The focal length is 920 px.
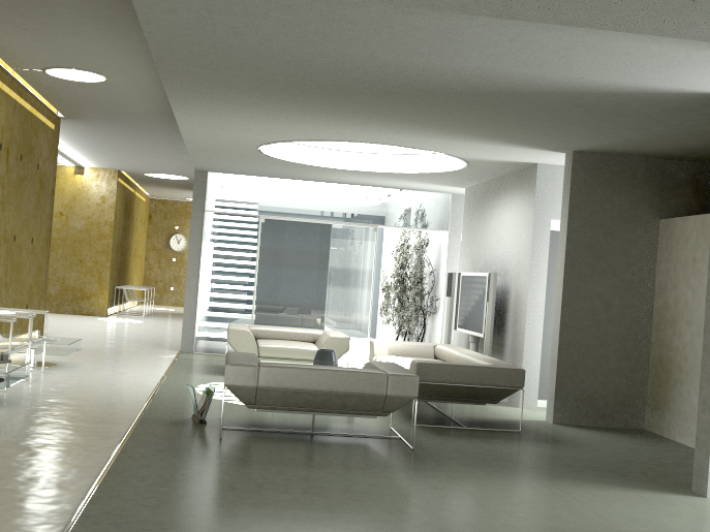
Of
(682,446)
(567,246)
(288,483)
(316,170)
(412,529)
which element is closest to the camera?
(412,529)

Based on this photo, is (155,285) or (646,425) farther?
(155,285)

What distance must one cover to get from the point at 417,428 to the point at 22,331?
251 inches

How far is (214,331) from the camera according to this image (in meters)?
13.6

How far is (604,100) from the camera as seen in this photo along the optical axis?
6.68 meters

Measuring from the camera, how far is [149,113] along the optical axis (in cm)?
1238

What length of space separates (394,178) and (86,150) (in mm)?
7251

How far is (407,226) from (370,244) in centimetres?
64

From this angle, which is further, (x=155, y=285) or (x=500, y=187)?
(x=155, y=285)

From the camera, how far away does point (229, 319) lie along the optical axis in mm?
13600

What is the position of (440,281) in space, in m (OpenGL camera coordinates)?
(1.34, -0.24, -14.32)

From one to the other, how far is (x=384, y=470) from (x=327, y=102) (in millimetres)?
3080

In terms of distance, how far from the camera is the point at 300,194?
45.1ft

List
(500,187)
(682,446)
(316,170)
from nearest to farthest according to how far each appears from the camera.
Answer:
(682,446) < (500,187) < (316,170)

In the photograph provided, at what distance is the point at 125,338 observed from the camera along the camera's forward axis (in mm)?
15139

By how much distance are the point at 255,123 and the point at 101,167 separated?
40.3 feet

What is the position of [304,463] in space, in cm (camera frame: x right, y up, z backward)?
(-34, -134, -619)

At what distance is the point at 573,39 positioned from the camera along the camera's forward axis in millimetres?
5157

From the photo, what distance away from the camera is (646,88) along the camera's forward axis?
6198mm

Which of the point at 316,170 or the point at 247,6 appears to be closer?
the point at 247,6

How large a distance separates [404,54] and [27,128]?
7236 mm

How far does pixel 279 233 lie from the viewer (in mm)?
13664

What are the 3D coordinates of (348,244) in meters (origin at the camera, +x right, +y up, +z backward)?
(-0.09, 0.33, -13.81)
